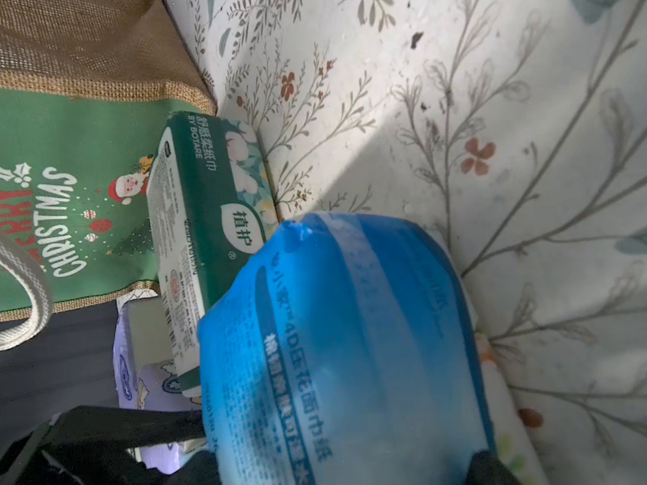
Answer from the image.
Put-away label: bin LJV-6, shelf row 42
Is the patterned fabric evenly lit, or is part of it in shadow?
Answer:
Partly in shadow
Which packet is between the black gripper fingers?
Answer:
The blue plastic packet is between the black gripper fingers.
Compare point (x=10, y=104) with the green-and-white pk @ (x=209, y=216): which one is closer to the camera?
Answer:
The green-and-white pk @ (x=209, y=216)
What's the distance from my viewpoint to point (x=45, y=20)?
Answer:
311 millimetres
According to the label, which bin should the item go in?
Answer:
LJV-6
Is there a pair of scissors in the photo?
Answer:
No, there isn't
